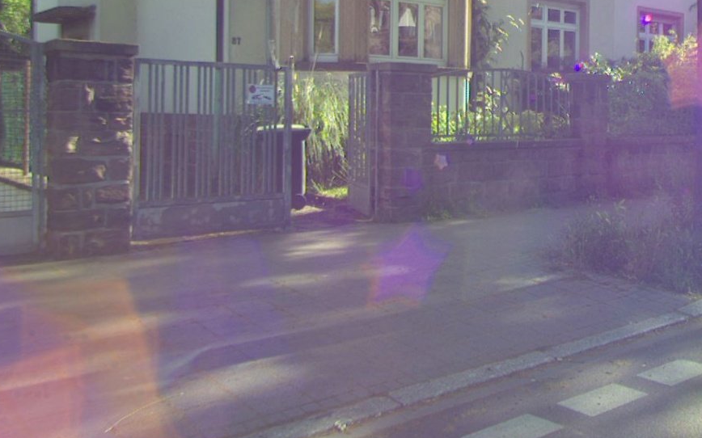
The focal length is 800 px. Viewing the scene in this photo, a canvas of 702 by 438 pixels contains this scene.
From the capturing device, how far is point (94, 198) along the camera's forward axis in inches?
298

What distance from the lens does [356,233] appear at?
8429 mm

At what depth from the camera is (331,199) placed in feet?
36.3

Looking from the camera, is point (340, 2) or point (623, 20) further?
point (623, 20)

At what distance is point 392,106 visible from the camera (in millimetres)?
9244

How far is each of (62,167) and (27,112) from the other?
197 centimetres

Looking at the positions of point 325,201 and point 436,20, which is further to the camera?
point 436,20

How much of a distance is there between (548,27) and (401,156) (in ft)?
41.2

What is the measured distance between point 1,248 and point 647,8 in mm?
16683

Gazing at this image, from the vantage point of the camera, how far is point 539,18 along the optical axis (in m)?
17.4

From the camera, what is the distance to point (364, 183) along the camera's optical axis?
386 inches

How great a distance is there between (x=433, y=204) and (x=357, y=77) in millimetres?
1818

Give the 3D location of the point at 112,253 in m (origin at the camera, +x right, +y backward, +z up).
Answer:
(-2.04, -7.65, -0.25)

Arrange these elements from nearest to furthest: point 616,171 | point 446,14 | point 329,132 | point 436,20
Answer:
point 616,171 < point 329,132 < point 446,14 < point 436,20

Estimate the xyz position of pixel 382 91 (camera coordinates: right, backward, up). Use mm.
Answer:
(370, -9324, 1416)

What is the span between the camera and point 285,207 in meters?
8.84

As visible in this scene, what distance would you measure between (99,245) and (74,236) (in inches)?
8.4

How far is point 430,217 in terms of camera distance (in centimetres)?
937

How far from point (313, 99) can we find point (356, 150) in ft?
8.55

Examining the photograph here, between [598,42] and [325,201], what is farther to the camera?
[598,42]

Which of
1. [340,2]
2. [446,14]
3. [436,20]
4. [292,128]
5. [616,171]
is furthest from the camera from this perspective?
[436,20]

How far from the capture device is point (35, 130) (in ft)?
24.4

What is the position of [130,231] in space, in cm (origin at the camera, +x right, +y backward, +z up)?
(-202, -813, -8)
